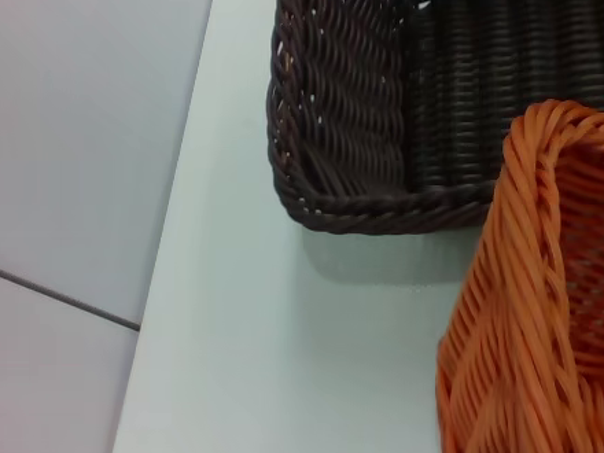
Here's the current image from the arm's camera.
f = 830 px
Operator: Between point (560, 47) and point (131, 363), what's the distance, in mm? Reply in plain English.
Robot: roughly 308 millimetres
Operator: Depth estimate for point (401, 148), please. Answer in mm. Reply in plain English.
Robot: The camera is 465 millimetres from point (401, 148).
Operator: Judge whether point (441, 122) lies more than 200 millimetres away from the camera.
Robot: yes
